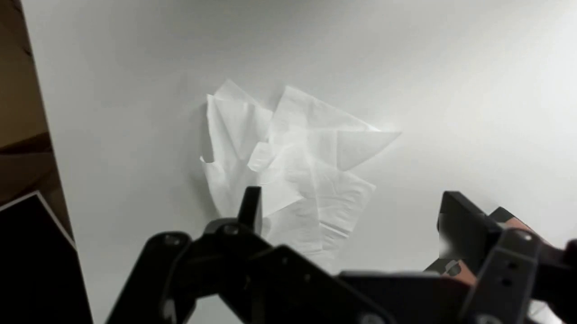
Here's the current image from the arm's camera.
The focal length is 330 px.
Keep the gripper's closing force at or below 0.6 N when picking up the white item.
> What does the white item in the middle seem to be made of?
Thin tissue or similar sheet material
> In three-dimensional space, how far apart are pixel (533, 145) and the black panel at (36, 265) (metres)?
1.517
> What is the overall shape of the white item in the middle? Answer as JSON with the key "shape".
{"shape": "irregular and crumpled"}
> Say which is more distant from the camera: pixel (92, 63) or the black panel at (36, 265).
black panel at (36, 265)
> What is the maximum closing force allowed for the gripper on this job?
The maximum closing force is 0.6 N.
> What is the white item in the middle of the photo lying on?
A pale, flat surface
